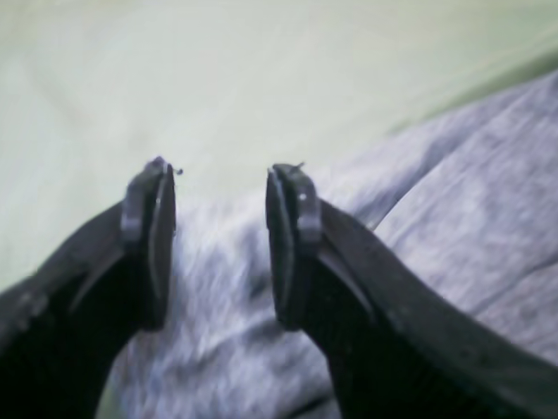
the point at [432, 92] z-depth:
26 cm.
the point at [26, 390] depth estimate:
6 cm.
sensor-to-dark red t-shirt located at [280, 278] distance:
Dark red t-shirt not visible.
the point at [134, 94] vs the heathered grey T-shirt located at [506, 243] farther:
The point at [134, 94].
